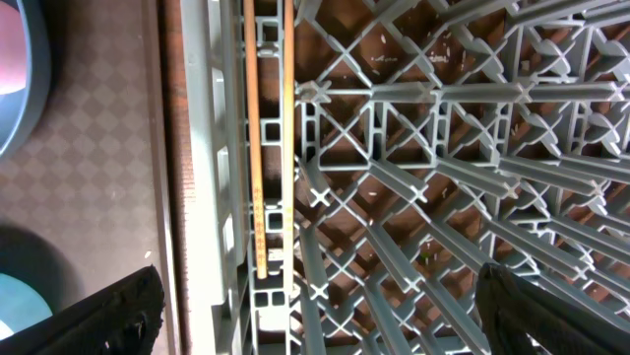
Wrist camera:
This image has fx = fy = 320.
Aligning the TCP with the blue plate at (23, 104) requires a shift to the left.
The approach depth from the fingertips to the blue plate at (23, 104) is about four inches.
